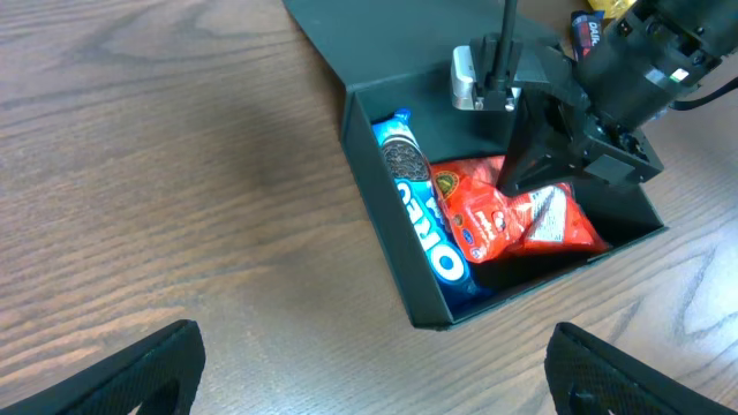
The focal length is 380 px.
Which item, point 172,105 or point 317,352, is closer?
point 317,352

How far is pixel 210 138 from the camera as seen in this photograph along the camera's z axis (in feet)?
1.086

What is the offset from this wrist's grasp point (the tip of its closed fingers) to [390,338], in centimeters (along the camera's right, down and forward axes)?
(1.6, 7.3, 21.1)

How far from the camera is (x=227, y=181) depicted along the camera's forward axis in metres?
0.322

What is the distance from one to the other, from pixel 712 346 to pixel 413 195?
1.069ft

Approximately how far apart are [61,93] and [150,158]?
0.098 meters

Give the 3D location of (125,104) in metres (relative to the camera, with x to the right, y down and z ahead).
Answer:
(-0.218, -0.092, 0.327)

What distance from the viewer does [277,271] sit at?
307 mm

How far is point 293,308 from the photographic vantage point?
301mm

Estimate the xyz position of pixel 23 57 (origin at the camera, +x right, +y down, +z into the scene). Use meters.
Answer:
(-0.305, -0.133, 0.325)

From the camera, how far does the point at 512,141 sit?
283 millimetres

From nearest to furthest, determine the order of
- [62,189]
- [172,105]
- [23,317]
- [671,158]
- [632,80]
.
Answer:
[632,80] < [23,317] < [62,189] < [172,105] < [671,158]

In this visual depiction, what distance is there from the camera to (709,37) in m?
0.185

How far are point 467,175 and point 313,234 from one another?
0.464 ft

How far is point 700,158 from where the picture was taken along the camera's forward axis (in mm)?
415

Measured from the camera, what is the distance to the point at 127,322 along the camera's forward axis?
27.9cm

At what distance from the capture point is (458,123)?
0.376 meters

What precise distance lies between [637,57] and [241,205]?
0.958ft

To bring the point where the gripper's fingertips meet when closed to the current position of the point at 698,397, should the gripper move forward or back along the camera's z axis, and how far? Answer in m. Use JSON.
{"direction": "back", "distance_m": 0.036}

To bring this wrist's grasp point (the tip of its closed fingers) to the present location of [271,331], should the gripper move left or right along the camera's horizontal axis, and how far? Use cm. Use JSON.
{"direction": "left", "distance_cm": 7.8}

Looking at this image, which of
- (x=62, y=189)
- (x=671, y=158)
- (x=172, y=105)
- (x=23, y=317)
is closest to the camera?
(x=23, y=317)

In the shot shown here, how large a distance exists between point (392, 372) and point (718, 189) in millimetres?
410

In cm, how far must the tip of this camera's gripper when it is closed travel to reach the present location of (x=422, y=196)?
21.2

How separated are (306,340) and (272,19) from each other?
0.313 m

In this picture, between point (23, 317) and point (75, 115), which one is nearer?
point (23, 317)

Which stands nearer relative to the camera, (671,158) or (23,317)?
(23,317)

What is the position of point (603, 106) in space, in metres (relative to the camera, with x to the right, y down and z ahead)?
(0.139, -0.061, 0.223)
